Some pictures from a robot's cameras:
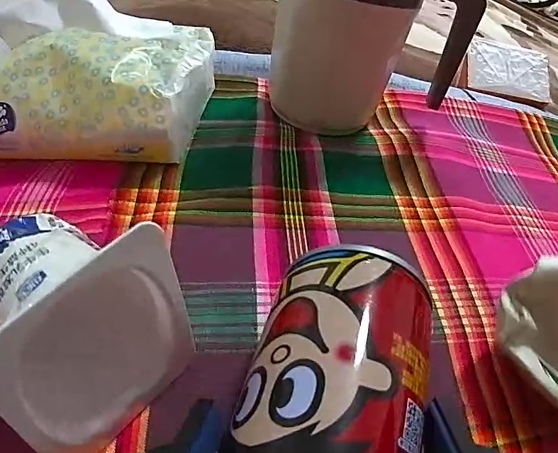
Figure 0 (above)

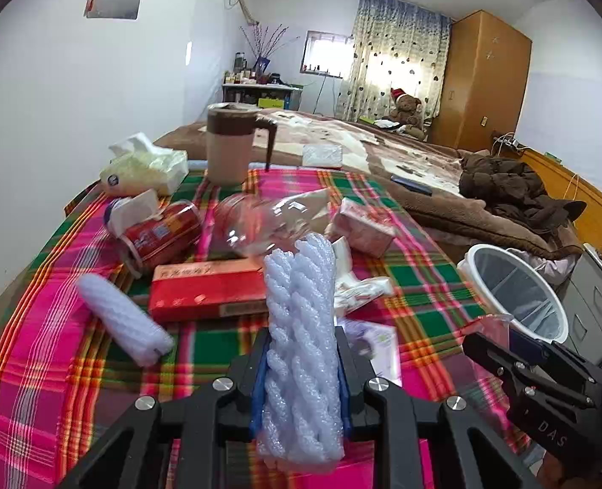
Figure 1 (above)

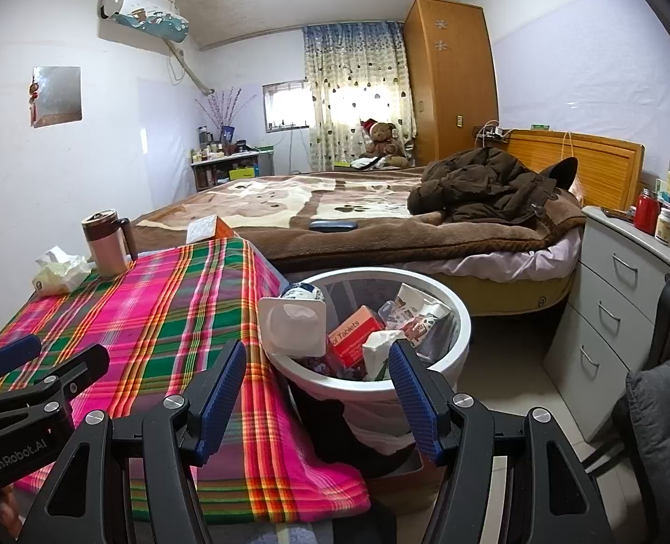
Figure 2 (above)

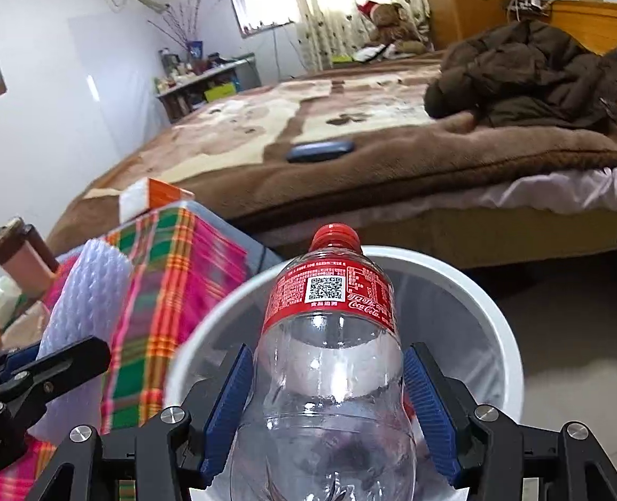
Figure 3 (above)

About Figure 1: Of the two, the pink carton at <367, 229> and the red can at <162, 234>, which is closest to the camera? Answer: the red can
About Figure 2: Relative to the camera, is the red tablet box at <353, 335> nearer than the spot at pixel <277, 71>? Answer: yes
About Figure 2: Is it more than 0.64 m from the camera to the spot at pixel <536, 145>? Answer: yes
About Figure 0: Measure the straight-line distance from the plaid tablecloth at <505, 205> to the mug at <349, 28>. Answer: 0.136 m
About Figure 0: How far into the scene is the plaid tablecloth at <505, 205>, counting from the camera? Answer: 0.237 m
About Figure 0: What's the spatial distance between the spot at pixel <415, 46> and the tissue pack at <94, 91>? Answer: 0.568 m
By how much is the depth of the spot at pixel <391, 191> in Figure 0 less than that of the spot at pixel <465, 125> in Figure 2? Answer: 1.525 m
